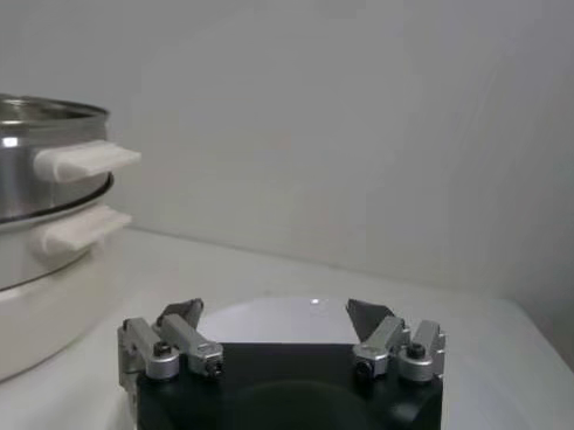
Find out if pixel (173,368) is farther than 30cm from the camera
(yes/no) no
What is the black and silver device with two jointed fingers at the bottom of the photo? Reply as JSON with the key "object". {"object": "robot gripper"}
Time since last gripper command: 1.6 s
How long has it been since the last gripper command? 1.6 s
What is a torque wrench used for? It is used to tighten a bolt or nut to a specific torque.
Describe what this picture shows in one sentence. A two-fingered robot gripper faces a round white object on a white surface, with a stacked metal pot or steamer with pale handles at the left.
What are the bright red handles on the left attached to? The handles are white, not red; they're on a stacked metal pot or steamer.
